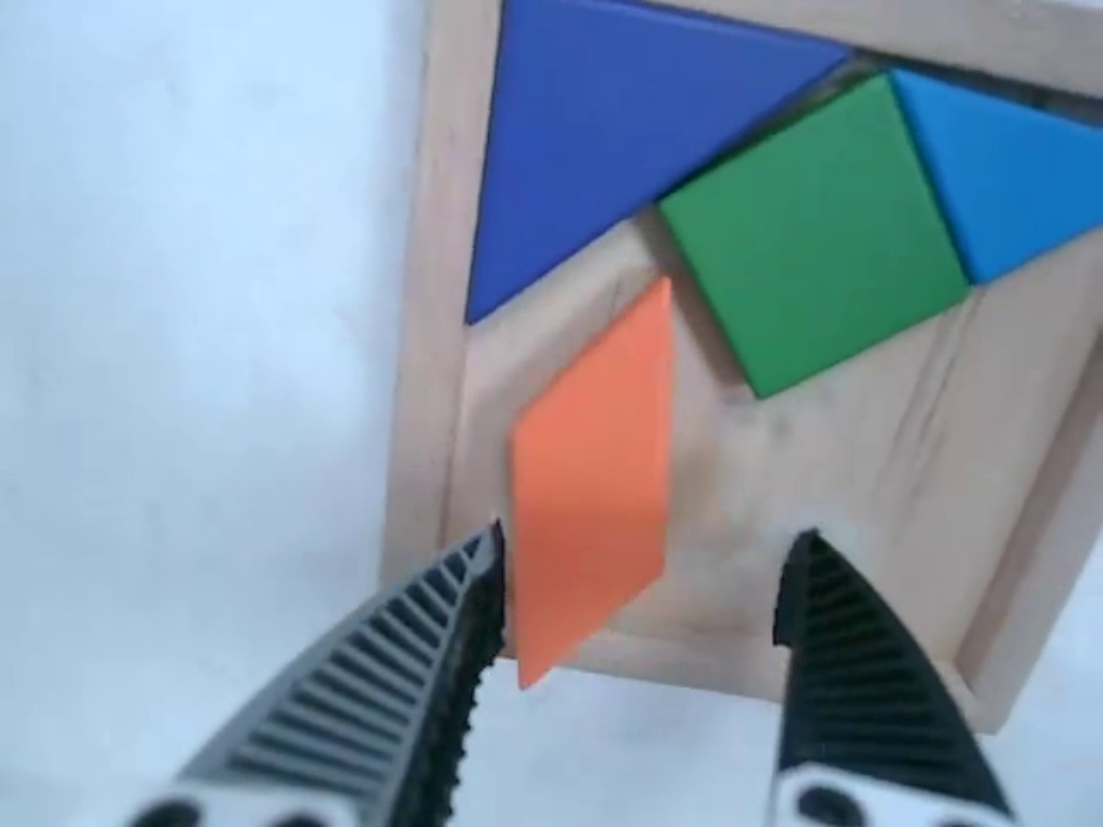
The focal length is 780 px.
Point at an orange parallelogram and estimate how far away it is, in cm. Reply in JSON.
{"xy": [597, 474], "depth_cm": 12.6}
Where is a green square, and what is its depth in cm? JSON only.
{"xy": [810, 233], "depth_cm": 11.1}
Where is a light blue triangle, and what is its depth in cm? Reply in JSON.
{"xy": [1000, 162], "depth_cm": 10.6}
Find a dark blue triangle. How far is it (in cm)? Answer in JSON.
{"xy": [604, 121], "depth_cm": 10.8}
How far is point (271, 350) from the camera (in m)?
0.132
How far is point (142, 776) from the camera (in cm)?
17.0
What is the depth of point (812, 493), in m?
0.138
